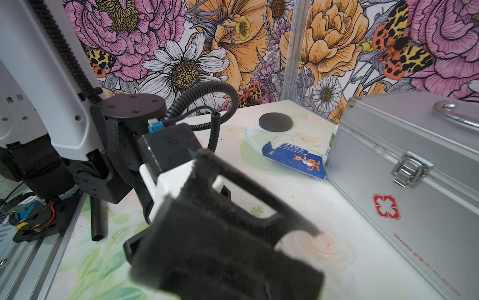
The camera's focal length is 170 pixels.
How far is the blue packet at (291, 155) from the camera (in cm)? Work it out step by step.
Real span ≈ 13.4 cm
Edges: (264, 145), (323, 168)
Span in pixels = sqrt((323 - 264)^2 + (168 - 145)^2) = 63 px
Depth = focal length * real span / span in pixels = 170 * 13.4 / 63 = 36.2 cm
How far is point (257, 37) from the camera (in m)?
0.613
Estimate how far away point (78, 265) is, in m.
0.243
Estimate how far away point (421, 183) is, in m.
0.206
